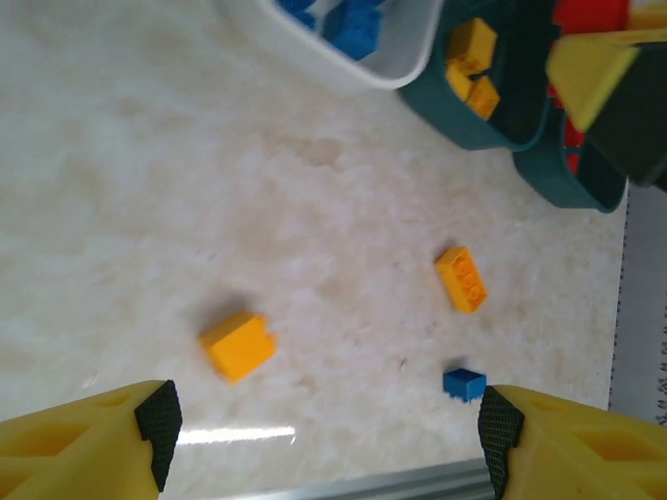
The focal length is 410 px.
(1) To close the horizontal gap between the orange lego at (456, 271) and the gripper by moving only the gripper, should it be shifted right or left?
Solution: right
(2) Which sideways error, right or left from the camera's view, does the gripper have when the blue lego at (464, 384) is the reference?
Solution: left
